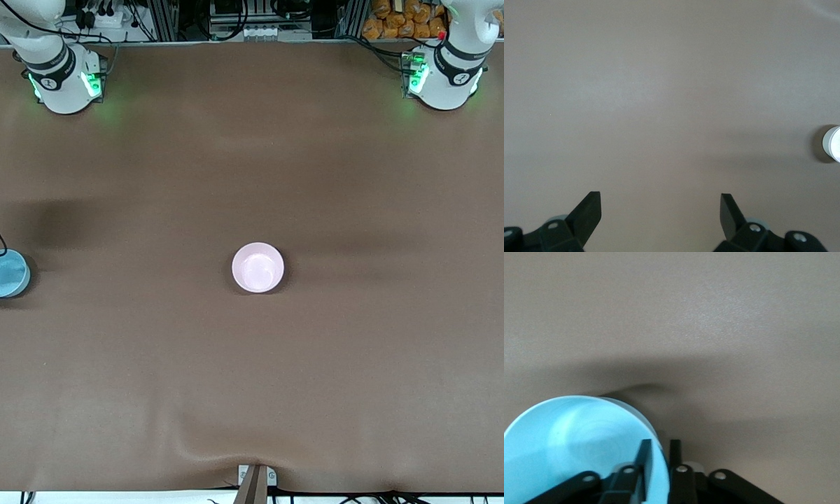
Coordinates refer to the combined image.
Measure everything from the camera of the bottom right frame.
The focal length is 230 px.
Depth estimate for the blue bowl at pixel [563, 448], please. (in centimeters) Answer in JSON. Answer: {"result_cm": 19.0}
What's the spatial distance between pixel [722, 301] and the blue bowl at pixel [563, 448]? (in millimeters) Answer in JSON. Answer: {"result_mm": 177}
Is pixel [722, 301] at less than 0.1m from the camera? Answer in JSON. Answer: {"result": false}
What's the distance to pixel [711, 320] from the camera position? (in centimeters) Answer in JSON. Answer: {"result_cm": 17.7}
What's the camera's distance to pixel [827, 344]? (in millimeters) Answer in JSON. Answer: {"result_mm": 175}
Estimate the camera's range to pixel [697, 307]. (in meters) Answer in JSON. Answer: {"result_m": 0.176}
